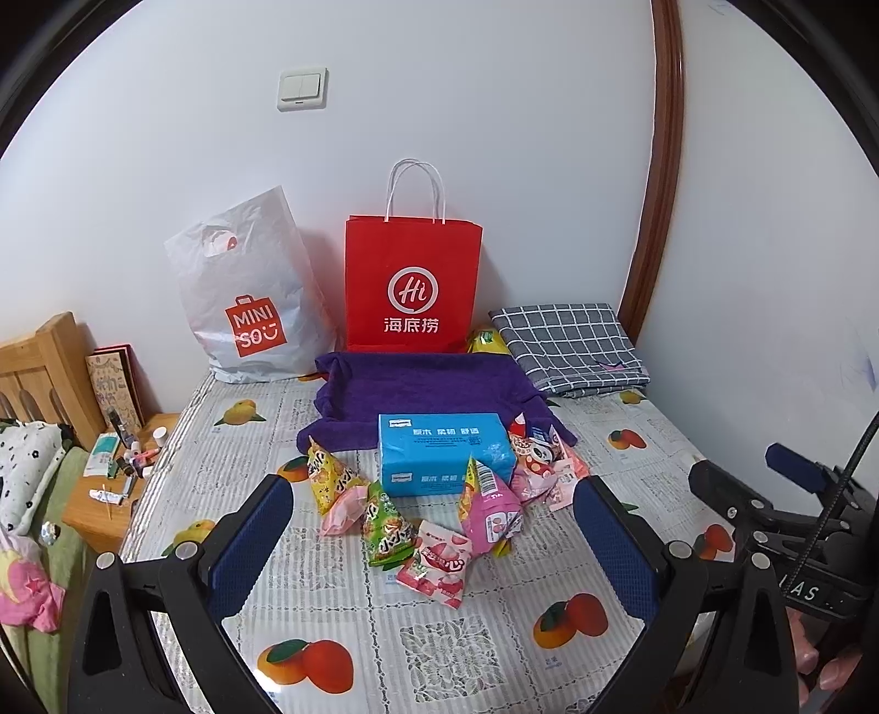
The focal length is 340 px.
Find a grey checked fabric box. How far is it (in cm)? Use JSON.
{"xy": [572, 348], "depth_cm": 67.3}
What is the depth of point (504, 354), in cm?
63.6
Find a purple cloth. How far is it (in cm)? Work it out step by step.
Position in the image: (367, 385)
Opposite edges: (314, 403), (542, 396)
Apparent size = √((542 − 314)² + (403 − 396)²) = 228 px
Physical size ≈ 35.1 cm
Distance from the camera = focal length × physical size ÷ apparent size = 340 × 35.1 ÷ 228 = 52.3 cm
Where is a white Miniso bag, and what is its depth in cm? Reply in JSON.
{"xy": [251, 298], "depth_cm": 45.8}
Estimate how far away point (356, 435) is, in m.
0.427
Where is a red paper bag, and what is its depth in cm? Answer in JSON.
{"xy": [410, 271], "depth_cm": 53.2}
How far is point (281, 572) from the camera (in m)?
0.266
